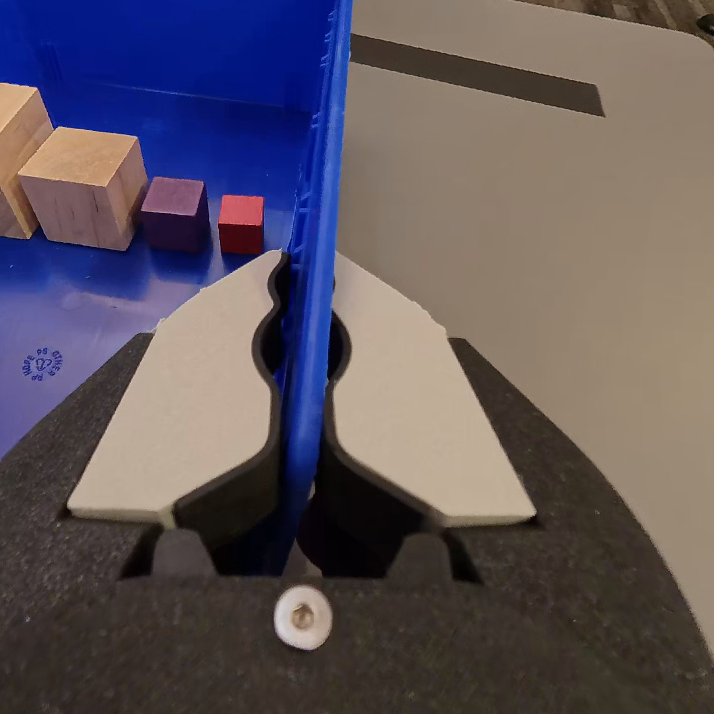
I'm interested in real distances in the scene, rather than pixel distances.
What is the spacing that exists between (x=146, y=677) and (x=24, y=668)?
12mm

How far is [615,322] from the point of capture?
0.802 ft

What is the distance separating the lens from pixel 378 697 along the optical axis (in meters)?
0.049

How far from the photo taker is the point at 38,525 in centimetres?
6.0

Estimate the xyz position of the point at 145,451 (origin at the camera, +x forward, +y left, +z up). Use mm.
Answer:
(69, 32, -14)

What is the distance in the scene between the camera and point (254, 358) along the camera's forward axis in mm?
87

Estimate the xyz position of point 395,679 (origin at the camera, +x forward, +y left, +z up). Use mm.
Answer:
(50, -3, -30)

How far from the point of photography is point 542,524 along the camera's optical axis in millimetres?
70

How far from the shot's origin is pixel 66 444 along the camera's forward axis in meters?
0.068

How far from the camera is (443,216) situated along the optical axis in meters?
0.264

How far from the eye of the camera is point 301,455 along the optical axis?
0.083m

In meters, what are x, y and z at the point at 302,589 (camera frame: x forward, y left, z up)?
(0.055, 0.007, -0.025)

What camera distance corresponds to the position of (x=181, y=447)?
2.79 inches
